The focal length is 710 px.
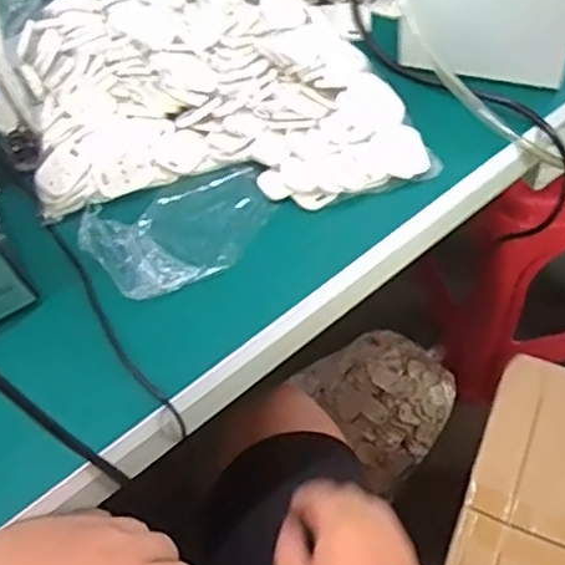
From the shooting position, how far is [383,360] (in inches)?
41.99

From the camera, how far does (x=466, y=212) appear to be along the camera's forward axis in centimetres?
54.9

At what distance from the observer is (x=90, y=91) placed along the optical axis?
524 mm

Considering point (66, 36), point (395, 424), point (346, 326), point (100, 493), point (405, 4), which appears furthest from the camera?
point (346, 326)

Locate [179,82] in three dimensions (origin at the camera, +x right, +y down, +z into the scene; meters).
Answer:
(-0.077, -0.151, 0.538)

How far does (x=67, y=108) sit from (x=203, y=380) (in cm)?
22.8

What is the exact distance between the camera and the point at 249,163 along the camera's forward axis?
52.9 centimetres

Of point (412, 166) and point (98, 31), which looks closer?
point (412, 166)

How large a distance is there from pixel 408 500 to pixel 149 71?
72.8 cm

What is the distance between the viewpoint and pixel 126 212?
527 millimetres

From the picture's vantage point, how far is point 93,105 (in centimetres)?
52.5

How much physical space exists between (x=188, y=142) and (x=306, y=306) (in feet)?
0.542

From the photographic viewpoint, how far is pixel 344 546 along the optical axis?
461mm

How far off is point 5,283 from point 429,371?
75.3cm

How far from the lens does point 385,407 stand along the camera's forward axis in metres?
1.041

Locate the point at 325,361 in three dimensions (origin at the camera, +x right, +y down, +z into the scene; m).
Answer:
(0.071, 0.128, 1.159)

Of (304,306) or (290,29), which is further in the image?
(290,29)

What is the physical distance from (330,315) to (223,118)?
0.174m

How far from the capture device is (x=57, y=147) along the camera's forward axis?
0.521 meters

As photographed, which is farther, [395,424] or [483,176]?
[395,424]

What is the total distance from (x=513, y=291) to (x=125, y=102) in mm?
654

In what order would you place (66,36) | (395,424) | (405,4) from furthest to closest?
(395,424), (66,36), (405,4)

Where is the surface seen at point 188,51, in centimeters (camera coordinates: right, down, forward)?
(-7.2, -17.9, 54.8)
